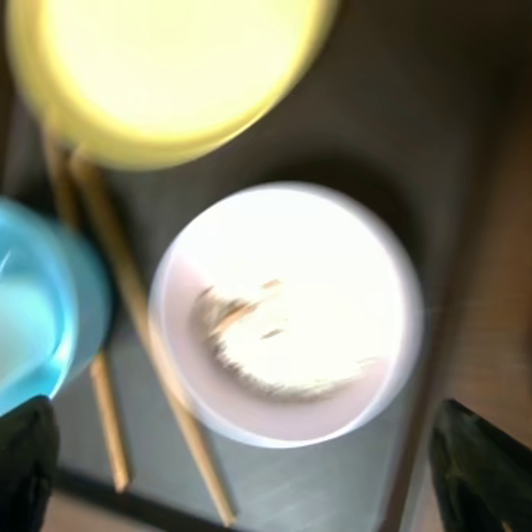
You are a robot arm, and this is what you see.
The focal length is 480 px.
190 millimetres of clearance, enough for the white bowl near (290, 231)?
Yes
